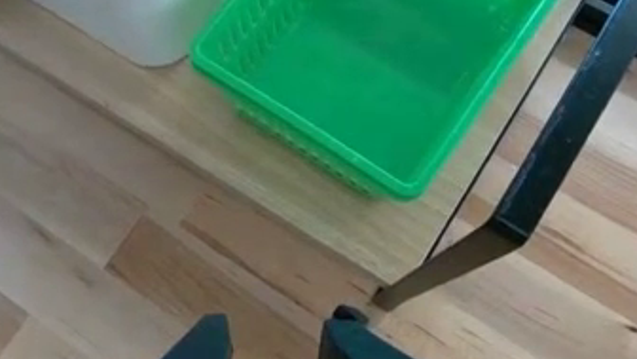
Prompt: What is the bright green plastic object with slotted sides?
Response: It's a basket.

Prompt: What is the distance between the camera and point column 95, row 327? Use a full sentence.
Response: Measured from the camera, point column 95, row 327 is 32.0 centimetres away.

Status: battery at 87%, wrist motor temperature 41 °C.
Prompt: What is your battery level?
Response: 87%

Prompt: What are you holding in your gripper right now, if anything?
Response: Nothing

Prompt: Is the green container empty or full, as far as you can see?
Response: The part of it I can see is empty.

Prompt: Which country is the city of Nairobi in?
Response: Nairobi is in Kenya.

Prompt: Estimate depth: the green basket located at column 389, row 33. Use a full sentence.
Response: The green basket located at column 389, row 33 lies at roughly 33.9 centimetres from the camera.

